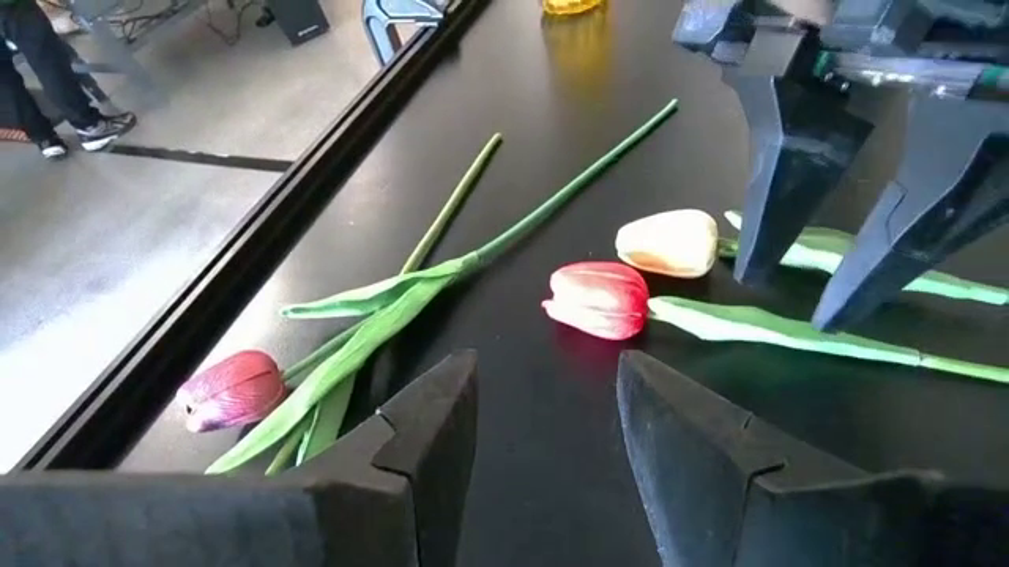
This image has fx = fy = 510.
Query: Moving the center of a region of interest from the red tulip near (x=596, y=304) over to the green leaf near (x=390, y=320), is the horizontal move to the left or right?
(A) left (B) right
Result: (A) left
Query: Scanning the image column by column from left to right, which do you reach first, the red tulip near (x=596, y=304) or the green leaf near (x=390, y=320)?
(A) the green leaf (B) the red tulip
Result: (A) the green leaf
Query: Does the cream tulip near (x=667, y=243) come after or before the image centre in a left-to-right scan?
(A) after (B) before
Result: (A) after
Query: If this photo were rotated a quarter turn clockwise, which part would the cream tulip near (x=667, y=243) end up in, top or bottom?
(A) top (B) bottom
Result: (B) bottom
